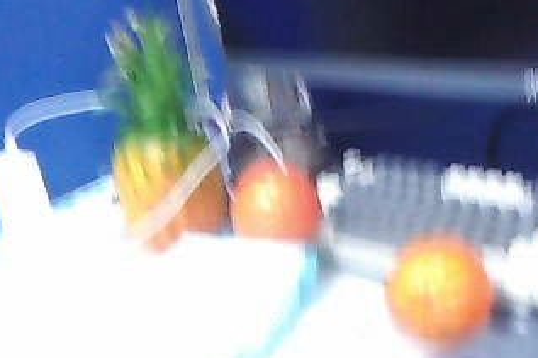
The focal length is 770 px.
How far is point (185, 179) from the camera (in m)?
0.702
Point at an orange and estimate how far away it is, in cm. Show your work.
Position in the image: (438, 284)
Opposite edges: (390, 310), (485, 271)
Size in pixels = sqrt((485 - 390)**2 + (310 - 271)**2) = 103 px
True size ~ 7.1 cm
Depth = focal length * true size / size in pixels = 770 * 7.1 / 103 = 53.1 cm
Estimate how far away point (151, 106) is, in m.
0.691
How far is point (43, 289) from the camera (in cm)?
69.4
